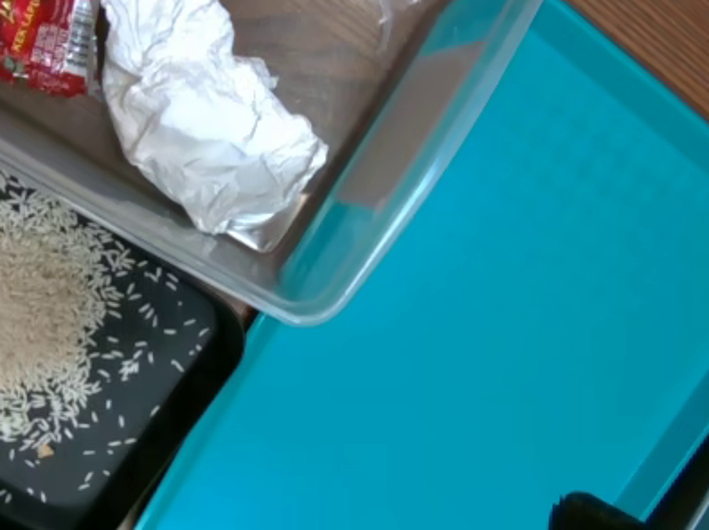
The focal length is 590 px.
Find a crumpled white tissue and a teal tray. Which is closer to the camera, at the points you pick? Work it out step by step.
Crumpled white tissue: pixel (206, 117), depth ≈ 24.9 cm
Teal tray: pixel (524, 344), depth ≈ 35.9 cm
Comparison: 24.9 < 35.9
Closer to the camera: crumpled white tissue
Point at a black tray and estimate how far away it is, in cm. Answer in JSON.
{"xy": [168, 372], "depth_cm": 32.3}
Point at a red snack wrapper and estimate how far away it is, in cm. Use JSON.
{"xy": [24, 27], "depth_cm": 25.7}
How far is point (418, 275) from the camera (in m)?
0.336
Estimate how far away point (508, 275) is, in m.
0.347
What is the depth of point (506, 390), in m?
0.365
